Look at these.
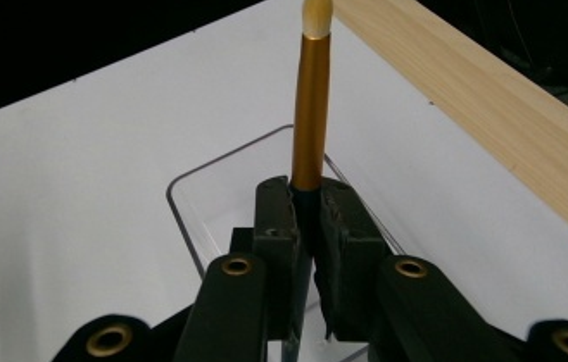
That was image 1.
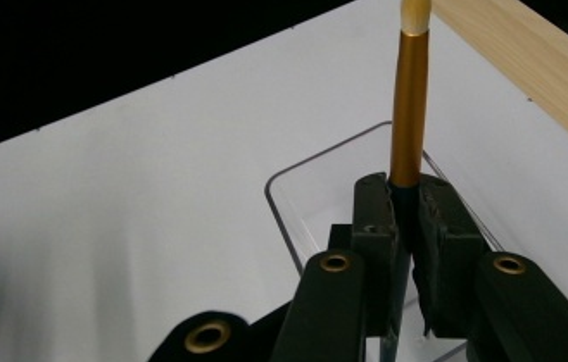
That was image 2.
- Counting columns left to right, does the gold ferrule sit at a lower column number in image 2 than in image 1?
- no
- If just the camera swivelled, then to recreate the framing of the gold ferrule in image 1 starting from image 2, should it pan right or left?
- right
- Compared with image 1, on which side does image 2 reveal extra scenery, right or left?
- left
